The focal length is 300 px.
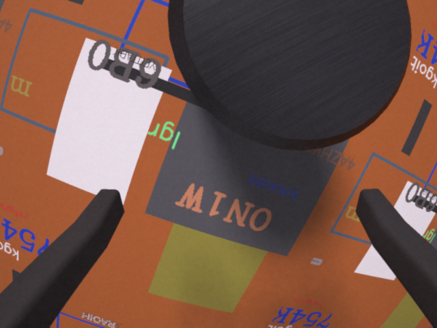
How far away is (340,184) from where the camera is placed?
0.677 feet

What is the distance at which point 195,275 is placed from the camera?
21.8 centimetres

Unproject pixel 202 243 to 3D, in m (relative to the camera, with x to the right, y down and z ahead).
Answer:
(-0.012, 0.058, 0.210)

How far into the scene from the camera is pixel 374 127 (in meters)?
0.195

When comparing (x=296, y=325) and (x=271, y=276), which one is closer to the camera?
(x=271, y=276)

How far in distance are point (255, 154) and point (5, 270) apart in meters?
0.237

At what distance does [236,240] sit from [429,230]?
194mm

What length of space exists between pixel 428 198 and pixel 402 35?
214 mm

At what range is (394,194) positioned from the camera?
0.215 metres

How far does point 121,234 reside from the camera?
0.202m

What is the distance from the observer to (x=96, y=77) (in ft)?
0.554

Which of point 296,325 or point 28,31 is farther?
point 296,325

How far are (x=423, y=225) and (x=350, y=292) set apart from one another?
0.095 metres

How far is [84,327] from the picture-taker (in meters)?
0.229

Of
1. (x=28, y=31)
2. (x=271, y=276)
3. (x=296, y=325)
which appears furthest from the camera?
(x=296, y=325)

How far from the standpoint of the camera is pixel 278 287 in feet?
0.756

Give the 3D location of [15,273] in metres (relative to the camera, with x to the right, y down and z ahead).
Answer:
(-0.179, 0.094, 0.206)
